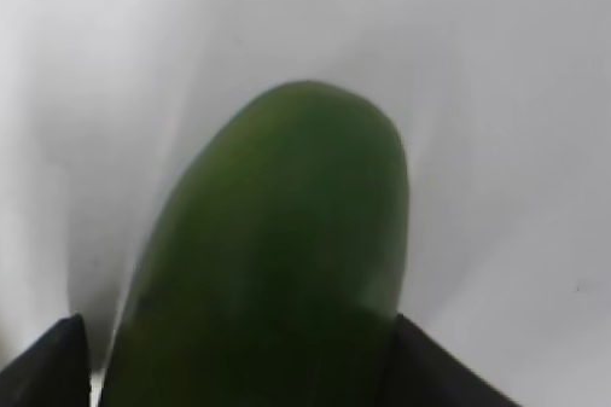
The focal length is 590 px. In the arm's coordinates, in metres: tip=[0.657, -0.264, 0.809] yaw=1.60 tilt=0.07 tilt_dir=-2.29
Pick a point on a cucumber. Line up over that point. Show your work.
Cucumber: pixel (260, 326)
Where the gripper would land: (226, 354)
Error right in the picture: about 0.006 m
Error up in the picture: about 0.019 m
Picture right, in the arm's axes = (cos(yaw), sin(yaw)) = (cos(1.60), sin(1.60)) = (-0.029, 1.000)
Picture up, in the arm's axes = (-sin(yaw), cos(yaw)) = (-1.000, -0.029)
Move = error right * picture right + error up * picture up = 0.006 * (-0.029, 1.000) + 0.019 * (-1.000, -0.029) = (-0.019, 0.005) m
Goal = tip + move = (0.657, -0.264) + (-0.019, 0.005) = (0.638, -0.259) m
Distance to move = sqrt((-0.019)^2 + 0.005^2) = 0.01965 m
Lined up already (within 0.02 m)? 0.01965 < 0.02, so yes
